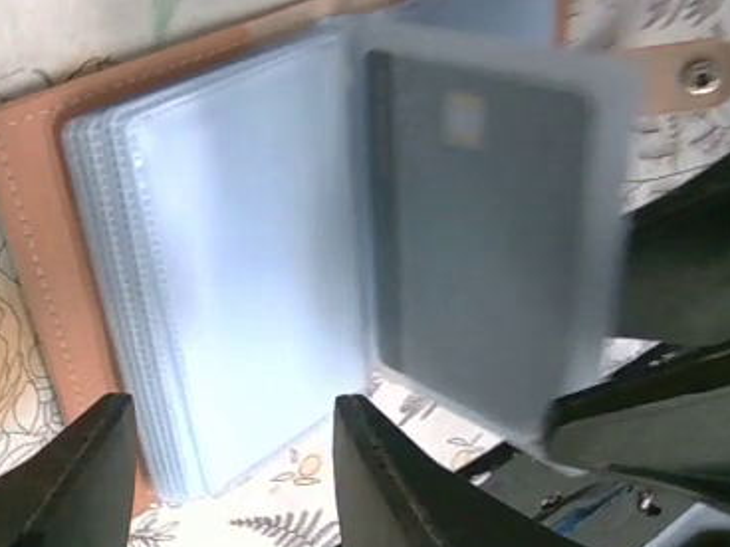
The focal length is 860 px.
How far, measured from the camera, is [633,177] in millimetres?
305

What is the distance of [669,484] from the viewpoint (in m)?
0.17

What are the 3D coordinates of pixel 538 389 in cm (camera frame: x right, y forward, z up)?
(3.6, 18.8, -2.5)

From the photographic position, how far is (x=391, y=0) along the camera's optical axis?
0.638 feet

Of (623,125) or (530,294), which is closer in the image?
(623,125)

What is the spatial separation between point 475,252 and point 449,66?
0.04 metres

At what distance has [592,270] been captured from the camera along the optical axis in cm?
17.0

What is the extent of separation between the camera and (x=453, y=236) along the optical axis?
0.19 meters

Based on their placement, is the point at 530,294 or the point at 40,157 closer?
the point at 40,157

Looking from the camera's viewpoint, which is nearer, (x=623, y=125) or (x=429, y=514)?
(x=429, y=514)

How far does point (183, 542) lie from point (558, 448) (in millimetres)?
106

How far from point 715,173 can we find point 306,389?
3.93 inches

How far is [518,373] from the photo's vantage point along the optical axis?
19.0cm

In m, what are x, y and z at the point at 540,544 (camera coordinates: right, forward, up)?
(0.016, 0.083, -0.026)

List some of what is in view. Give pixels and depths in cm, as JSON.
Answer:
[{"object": "dark credit card", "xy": [488, 254], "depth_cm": 18.3}]

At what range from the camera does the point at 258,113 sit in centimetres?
16.9

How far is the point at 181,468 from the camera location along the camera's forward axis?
0.19 meters

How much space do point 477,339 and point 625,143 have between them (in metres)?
0.06
